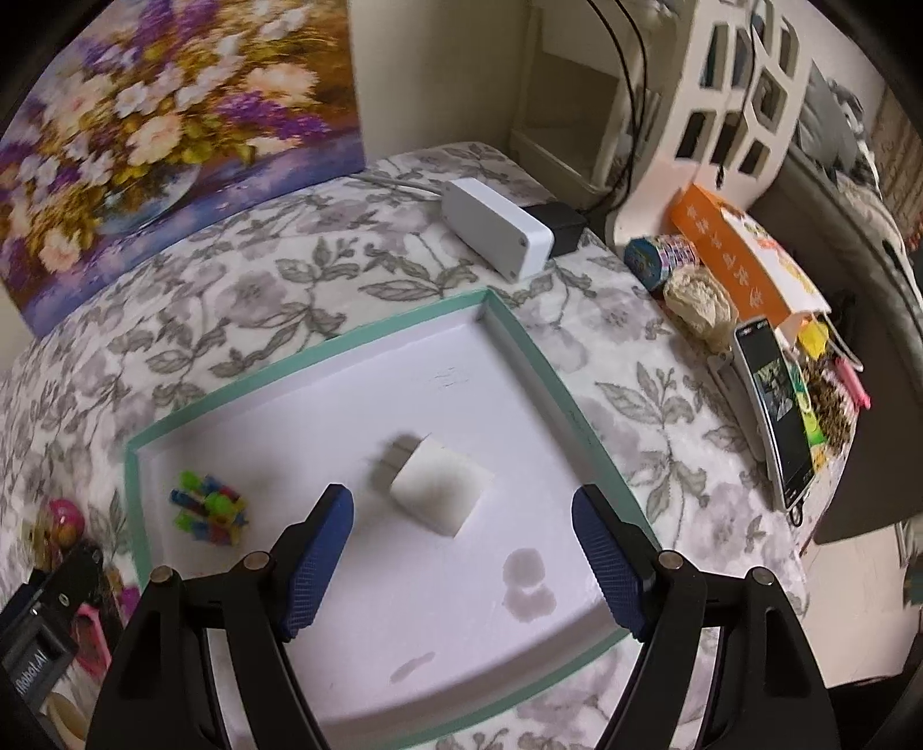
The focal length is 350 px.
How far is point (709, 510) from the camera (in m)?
0.201
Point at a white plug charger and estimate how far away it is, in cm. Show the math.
Location: (440, 491)
Edges: (403, 464), (473, 509)
Size in the image = sqrt((473 - 403)^2 + (509 - 464)^2) = 83 px
True size ≈ 4.2 cm
Depth = focal length * true size / size in the image = 350 * 4.2 / 83 = 17.7 cm
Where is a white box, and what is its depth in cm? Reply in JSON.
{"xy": [495, 225], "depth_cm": 26.2}
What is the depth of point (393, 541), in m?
0.184
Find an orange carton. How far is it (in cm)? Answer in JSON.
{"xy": [743, 261], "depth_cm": 25.5}
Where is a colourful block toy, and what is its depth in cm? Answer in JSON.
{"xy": [209, 507], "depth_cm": 14.4}
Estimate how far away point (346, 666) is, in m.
0.147
